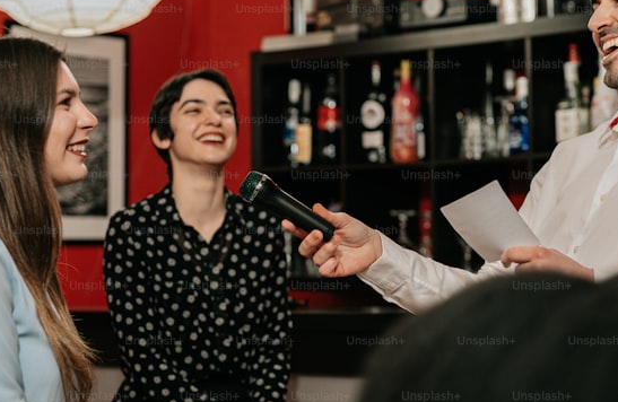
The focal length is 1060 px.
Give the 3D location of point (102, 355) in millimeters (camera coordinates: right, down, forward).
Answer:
(-657, 491, 3353)

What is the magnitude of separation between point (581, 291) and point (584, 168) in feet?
6.16

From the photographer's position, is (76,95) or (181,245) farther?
(181,245)

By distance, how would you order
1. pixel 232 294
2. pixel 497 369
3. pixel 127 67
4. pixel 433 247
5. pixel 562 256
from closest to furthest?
1. pixel 497 369
2. pixel 562 256
3. pixel 232 294
4. pixel 433 247
5. pixel 127 67

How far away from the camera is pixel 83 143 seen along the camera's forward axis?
1988mm

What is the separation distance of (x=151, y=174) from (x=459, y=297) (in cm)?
469

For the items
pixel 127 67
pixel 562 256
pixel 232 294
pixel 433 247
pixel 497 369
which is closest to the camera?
pixel 497 369

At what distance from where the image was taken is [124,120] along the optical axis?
495 cm

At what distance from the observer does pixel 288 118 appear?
458 cm

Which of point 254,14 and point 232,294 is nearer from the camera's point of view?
point 232,294

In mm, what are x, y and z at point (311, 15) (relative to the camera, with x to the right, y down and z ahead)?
(10, -791, 4547)

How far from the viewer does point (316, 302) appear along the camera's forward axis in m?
4.68

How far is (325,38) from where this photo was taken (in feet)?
14.4

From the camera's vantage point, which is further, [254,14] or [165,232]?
[254,14]

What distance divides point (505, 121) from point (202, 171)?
148 centimetres

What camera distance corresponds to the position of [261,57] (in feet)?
14.8

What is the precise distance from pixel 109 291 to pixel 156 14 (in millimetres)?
2615

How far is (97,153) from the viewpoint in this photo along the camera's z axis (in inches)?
190

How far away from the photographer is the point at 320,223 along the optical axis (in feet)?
6.69

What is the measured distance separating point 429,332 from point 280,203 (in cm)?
156

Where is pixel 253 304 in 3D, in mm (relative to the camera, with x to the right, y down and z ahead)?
(-149, 279, 2846)

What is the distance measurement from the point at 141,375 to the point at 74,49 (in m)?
2.44

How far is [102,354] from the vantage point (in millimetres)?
3381
